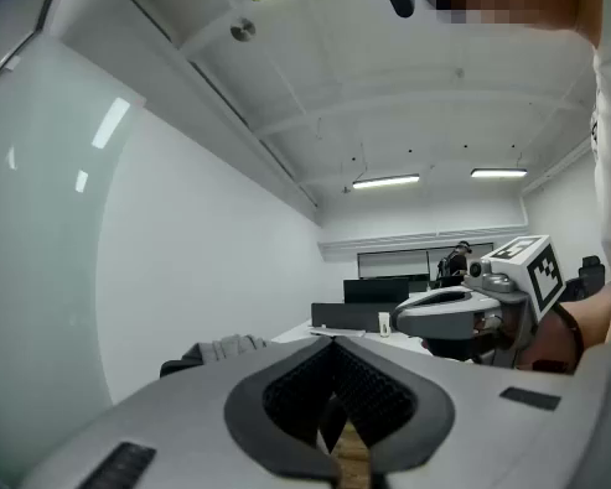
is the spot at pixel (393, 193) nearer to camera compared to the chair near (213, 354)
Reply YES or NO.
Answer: NO
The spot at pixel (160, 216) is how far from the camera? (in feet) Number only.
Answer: 5.1
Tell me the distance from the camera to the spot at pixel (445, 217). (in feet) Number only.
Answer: 13.1
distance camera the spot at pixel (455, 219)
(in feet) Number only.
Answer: 12.6
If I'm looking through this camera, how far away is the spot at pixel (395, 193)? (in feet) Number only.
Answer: 15.4
